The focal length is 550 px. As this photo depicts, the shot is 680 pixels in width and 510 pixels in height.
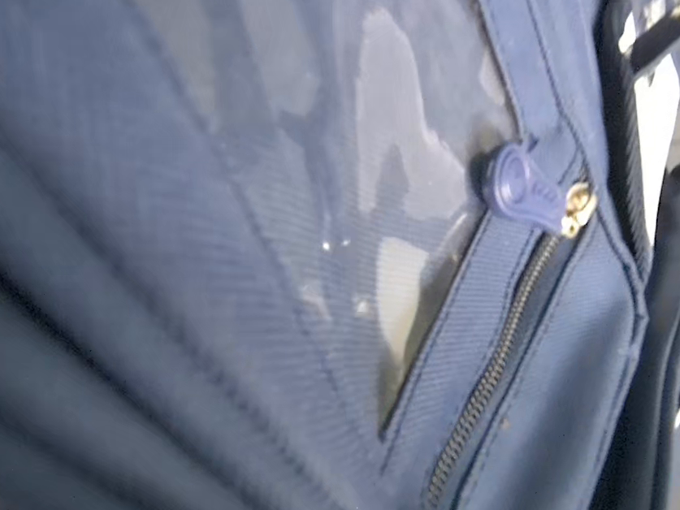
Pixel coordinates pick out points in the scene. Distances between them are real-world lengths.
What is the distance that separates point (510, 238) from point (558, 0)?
2.35 inches

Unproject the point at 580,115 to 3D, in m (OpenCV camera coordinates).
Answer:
(0.068, -0.036, 0.151)

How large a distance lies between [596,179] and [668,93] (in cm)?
5.9

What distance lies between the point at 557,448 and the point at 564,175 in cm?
6.8

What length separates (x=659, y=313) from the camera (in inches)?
6.43

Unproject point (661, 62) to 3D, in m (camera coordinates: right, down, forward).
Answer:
(0.105, -0.058, 0.173)

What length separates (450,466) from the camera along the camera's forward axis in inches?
4.32

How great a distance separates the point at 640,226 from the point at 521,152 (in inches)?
2.31

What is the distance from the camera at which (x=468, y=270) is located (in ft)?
0.392

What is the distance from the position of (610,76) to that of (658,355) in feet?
0.263

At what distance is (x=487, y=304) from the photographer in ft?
0.404

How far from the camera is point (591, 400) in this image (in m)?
0.138

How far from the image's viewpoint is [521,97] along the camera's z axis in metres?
0.132

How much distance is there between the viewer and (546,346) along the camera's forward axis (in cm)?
13.3

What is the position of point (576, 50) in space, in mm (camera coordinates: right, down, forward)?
(65, -52, 148)

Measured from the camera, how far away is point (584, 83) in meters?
0.152

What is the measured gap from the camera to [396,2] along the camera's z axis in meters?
0.097
